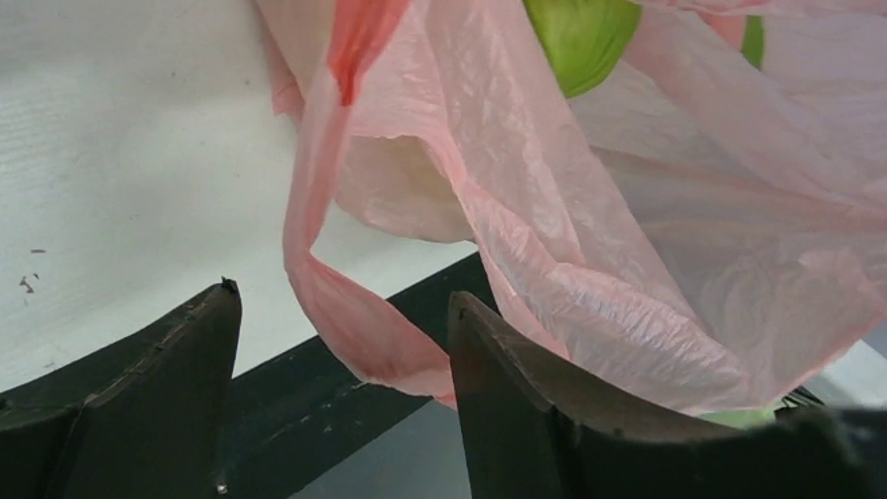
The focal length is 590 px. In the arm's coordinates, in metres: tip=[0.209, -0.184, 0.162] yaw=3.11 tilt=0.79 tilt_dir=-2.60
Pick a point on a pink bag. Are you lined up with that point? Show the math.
Pink bag: pixel (694, 209)
Spot straight below the gripper: (318, 284)
Error right in the picture ≈ 0.241 m
Error up in the picture ≈ -0.048 m (as if seen from straight overhead; perspective puts the point's pixel above the landing spot)
Picture right, in the arm's axes = (cos(yaw), sin(yaw)) = (cos(3.11), sin(3.11)) = (-1.000, 0.032)
Picture up, in the arm's axes = (-sin(yaw), cos(yaw)) = (-0.032, -1.000)
Move = error right × picture right + error up × picture up = 0.241 × (-1.000, 0.032) + (-0.048) × (-0.032, -1.000) = (-0.239, 0.056) m
New position = tip + move = (0.209, -0.184) + (-0.239, 0.056) = (-0.030, -0.128) m
Length of the move = √((-0.239)² + 0.056²) = 0.245 m
Lined up (within 0.02 m)? 0.245 ≥ 0.02, so no
